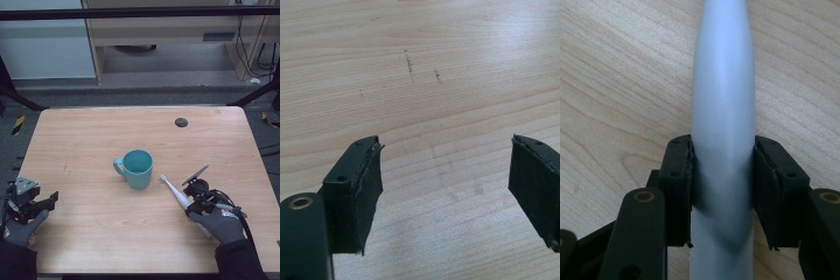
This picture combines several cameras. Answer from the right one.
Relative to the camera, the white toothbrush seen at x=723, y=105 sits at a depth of 3.2 inches.
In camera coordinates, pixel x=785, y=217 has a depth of 2.8 inches.
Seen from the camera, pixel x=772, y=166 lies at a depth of 3.0 inches.
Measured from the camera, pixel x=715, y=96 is 3.2 inches away.
